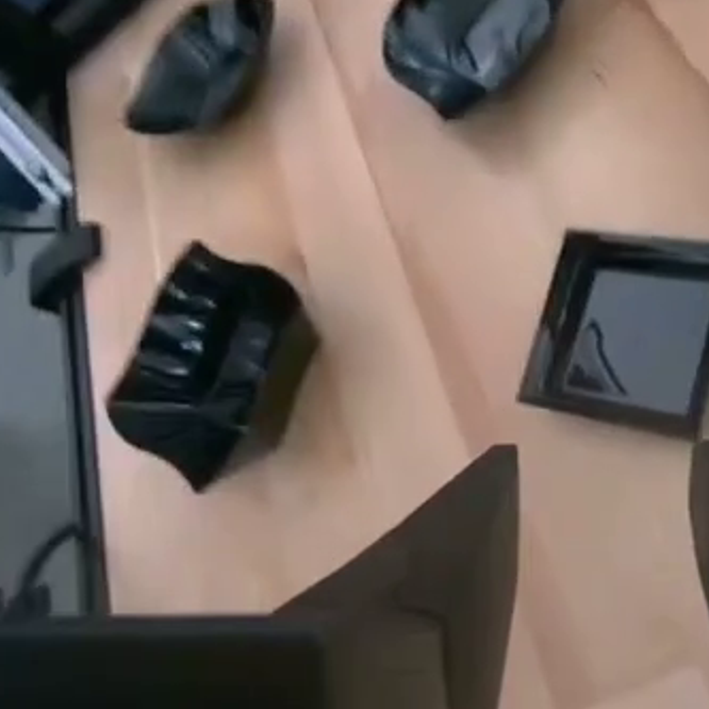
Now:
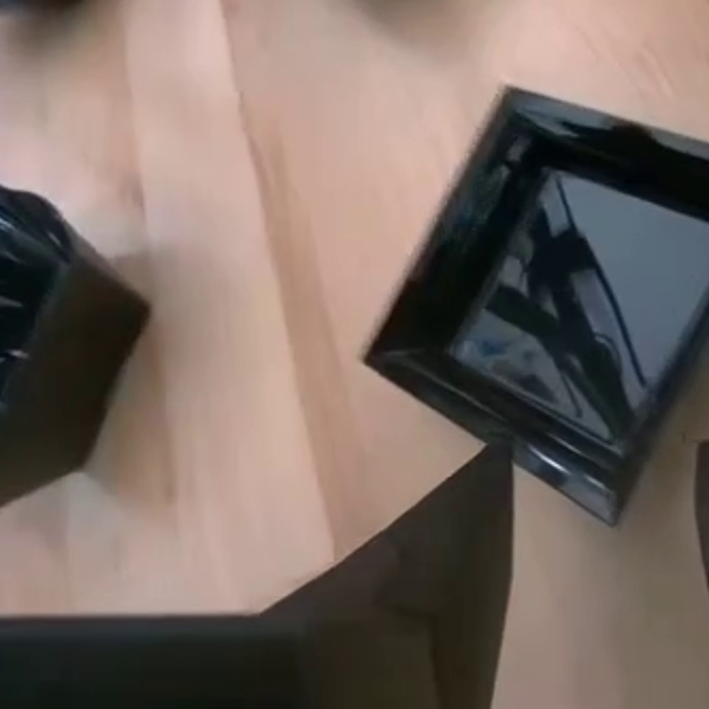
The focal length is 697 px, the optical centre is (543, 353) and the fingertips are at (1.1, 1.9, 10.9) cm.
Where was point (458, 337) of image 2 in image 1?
[564, 376]
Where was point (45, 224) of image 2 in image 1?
[269, 286]
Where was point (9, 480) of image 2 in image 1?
[249, 449]
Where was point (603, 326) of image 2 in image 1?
[643, 364]
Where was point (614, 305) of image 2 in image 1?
[648, 351]
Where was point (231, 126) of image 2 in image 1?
[374, 218]
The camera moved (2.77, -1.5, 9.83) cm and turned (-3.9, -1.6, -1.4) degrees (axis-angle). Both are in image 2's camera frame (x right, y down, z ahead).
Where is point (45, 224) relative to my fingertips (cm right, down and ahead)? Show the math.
In image 1: (269, 286)
Lens distortion: small
With the camera's turn undone = (269, 286) rotated by (3.9, 1.6, 1.4) degrees = (291, 232)
Shift in x = 291 - 45 = 246 px
Pixels from centre = 291 - 543 = -252 px
Depth = (focal length × move right - pixels from centre × move ahead) / shift = (697 × 2.77 - (-252) × 9.83) / 246 = (1930.69 - (-2477.16)) / 246 = 4407.85 / 246 = 17.9 cm
Right of the camera = (x - centre x) × depth / focal length = (45 - 543) × 17.9 / 697 = -12.8 cm
Down from the camera = (y - centre y) × depth / focal length = (224 - 353) × 17.9 / 697 = -3.3 cm
Offset = (right, down, depth) - fingertips = (-12.8, -3.3, 17.9) - (1.1, 1.9, 10.9) = (-13.9, -5.2, 7.0) cm
Between the fingers? no
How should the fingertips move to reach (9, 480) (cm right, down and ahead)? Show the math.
In image 1: (249, 449)
Lens distortion: small
With the camera's turn undone = (249, 449) rotated by (3.9, 1.6, 1.4) degrees = (272, 393)
Shift in x = 272 - 9 = 263 px
Pixels from centre = 272 - 543 = -271 px
Depth = (focal length × move right - pixels from centre × move ahead) / shift = (697 × 2.77 - (-271) × 9.83) / 263 = (1930.69 - (-2663.93)) / 263 = 4594.62 / 263 = 17.5 cm
Right of the camera ≈ -13.6 cm
Down from the camera ≈ 3.2 cm
Offset = (right, down, depth) - fingertips = (-13.6, 3.2, 17.5) - (1.1, 1.9, 10.9) = (-14.7, 1.3, 6.6) cm
Between the fingers? no
